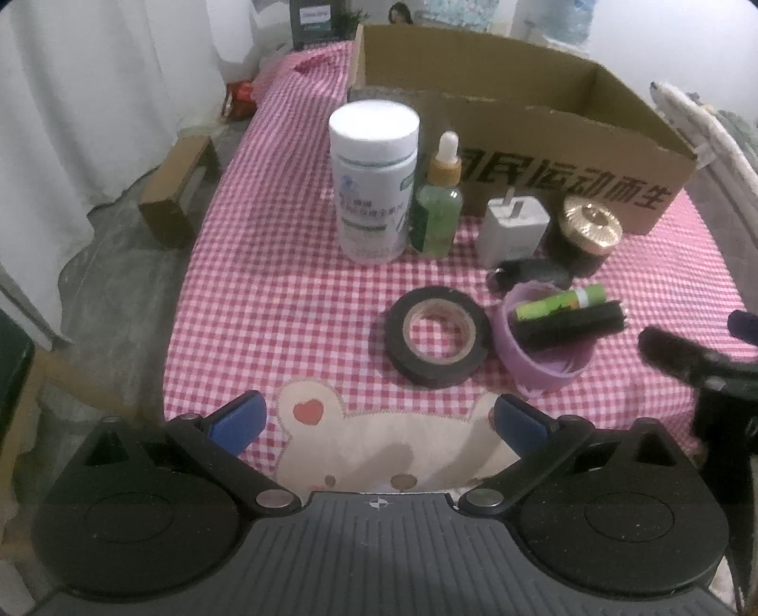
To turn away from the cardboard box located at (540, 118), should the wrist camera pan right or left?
left

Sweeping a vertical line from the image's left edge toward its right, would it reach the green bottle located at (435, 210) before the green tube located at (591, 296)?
yes

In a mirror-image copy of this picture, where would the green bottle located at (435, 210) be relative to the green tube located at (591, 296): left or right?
right

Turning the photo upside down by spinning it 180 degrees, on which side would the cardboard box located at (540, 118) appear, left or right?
left

